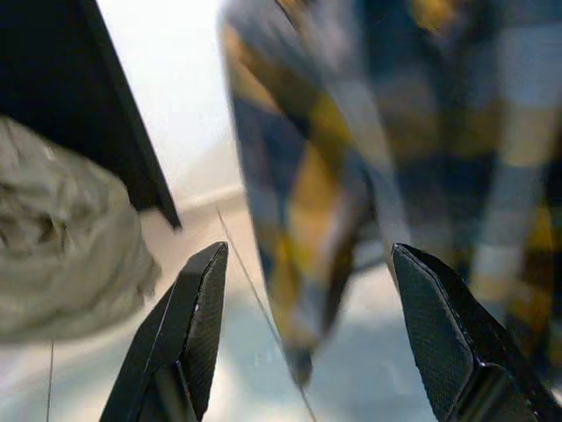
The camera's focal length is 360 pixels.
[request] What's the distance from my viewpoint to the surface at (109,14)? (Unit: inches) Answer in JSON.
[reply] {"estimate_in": 31.9}
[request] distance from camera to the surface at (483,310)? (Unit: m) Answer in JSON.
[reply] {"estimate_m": 0.075}
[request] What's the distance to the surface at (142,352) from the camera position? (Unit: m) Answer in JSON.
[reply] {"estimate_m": 0.070}
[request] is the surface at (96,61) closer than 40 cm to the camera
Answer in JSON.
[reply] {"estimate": false}
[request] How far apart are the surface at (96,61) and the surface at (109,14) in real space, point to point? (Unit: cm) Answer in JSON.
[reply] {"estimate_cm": 11.1}
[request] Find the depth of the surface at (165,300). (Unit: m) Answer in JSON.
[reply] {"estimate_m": 0.082}
